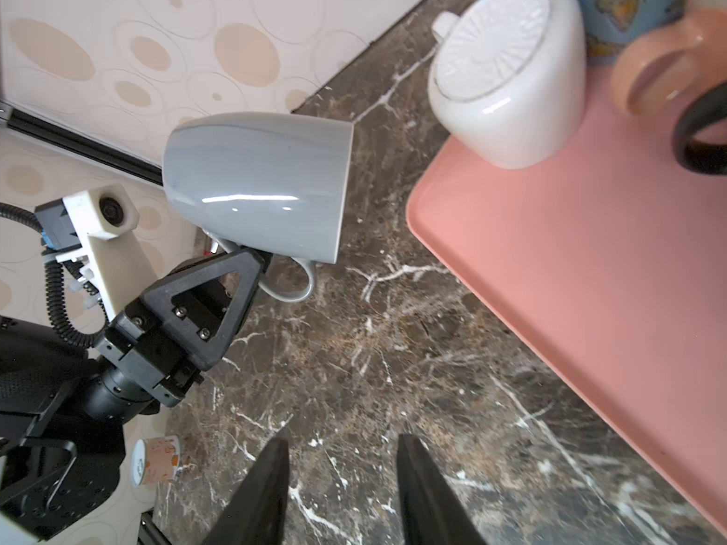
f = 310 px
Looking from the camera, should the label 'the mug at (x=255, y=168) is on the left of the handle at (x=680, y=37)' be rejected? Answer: no
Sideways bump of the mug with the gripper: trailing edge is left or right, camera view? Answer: right
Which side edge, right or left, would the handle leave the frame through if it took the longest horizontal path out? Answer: left
